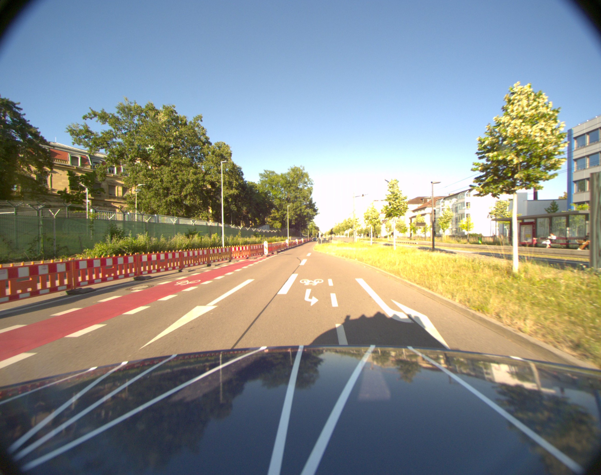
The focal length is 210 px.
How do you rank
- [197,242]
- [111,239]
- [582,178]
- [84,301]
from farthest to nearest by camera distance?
1. [582,178]
2. [197,242]
3. [111,239]
4. [84,301]

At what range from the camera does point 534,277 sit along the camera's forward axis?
19.0ft

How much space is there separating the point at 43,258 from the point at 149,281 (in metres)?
5.83

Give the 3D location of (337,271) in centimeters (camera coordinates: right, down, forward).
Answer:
(170, 147, 1001)

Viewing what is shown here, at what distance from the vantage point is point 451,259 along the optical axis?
1013 centimetres

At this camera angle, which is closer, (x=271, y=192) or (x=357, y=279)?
(x=357, y=279)

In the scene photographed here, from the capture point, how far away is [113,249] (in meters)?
11.0

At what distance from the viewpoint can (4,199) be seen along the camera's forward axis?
102 feet

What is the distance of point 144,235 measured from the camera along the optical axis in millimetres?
14918

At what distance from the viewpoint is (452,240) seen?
31.8 m

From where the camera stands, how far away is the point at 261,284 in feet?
24.9

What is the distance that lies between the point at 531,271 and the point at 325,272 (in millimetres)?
6852

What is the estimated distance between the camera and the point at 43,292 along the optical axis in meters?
7.13

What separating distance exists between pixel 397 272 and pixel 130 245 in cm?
1410

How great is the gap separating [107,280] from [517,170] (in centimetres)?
1516

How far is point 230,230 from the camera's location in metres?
26.9

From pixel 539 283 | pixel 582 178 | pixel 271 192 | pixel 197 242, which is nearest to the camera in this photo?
pixel 539 283

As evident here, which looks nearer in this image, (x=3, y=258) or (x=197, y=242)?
(x=3, y=258)

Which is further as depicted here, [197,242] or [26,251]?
[197,242]

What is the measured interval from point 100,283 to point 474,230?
69154 millimetres

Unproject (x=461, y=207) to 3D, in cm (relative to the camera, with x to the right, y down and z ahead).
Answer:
(4280, -870, 5662)

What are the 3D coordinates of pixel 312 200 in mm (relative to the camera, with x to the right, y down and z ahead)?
(3355, -11993, 63706)

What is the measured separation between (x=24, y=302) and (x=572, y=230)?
30.3 metres
